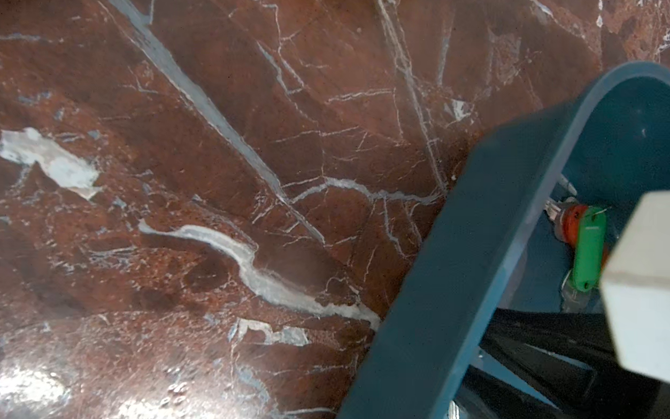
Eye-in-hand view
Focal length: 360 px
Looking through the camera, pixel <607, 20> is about 24.3 cm away.
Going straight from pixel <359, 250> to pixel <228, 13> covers 11.0 cm.
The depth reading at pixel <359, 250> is 17.2 cm.
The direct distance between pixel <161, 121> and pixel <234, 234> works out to 4.9 cm.
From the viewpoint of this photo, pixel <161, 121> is 13.6 cm away.
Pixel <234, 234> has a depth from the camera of 14.8 cm.
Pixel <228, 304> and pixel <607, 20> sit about 27.5 cm from each other.
